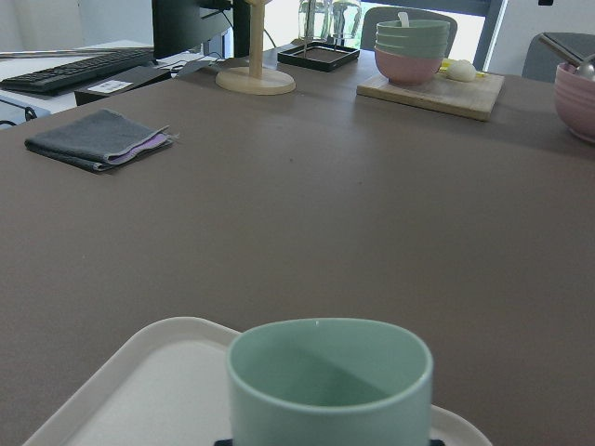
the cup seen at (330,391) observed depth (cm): 16.7
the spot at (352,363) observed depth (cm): 16.8
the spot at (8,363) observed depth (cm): 25.5
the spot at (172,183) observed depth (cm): 45.8
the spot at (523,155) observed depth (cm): 61.0
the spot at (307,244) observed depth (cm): 38.3
